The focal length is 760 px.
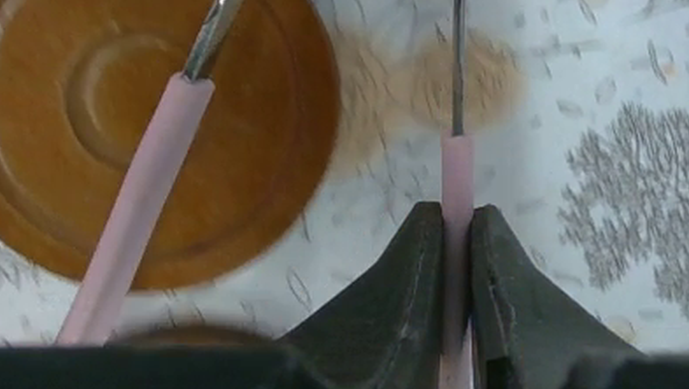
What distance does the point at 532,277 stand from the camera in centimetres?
10.2

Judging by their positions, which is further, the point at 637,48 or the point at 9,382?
the point at 637,48

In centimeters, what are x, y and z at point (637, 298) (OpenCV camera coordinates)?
(9.3, 3.4, 23.5)

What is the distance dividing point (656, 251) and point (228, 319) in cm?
13.4

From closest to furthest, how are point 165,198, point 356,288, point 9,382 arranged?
point 9,382
point 356,288
point 165,198

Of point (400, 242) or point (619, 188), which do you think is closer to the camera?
point (400, 242)

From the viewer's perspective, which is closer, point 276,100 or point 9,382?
point 9,382

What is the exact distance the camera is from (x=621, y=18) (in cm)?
21.4

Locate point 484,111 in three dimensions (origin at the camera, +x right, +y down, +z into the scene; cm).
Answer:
(4.2, -2.5, 22.3)

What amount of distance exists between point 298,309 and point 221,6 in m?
0.09

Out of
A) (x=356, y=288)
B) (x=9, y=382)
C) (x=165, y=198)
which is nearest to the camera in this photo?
(x=9, y=382)

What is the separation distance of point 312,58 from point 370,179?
4.1 cm

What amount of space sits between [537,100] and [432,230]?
0.11 m

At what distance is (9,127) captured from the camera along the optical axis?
8.76 inches

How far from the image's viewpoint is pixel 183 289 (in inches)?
9.42

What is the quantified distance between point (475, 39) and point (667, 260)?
0.306 ft

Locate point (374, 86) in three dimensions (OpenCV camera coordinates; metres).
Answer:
(0.009, -0.032, 0.223)

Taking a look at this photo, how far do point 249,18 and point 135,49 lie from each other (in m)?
0.03

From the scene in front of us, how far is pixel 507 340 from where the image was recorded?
0.267ft

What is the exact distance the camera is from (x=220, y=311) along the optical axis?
0.24m

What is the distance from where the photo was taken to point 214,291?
0.787 feet

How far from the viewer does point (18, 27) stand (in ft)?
0.71

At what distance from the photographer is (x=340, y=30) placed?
0.22 metres
